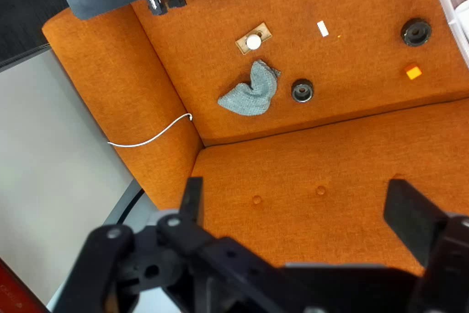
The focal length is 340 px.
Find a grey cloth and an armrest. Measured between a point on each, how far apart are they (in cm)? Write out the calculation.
Grey cloth: at (247, 99), depth ≈ 92.9 cm
Armrest: at (103, 48), depth ≈ 86.9 cm
Difference across the image ≈ 39.5 cm
Depth difference = 92.9 - 86.9 = 6.0 cm
Distance = sqrt(difference across the image^2 + depth difference^2) = sqrt(39.5^2 + 6.0^2) = 40.0 cm
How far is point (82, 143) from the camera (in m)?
0.997
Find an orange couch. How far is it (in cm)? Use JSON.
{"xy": [295, 167], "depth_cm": 92.4}
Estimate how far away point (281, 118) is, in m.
1.028
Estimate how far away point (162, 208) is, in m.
1.154
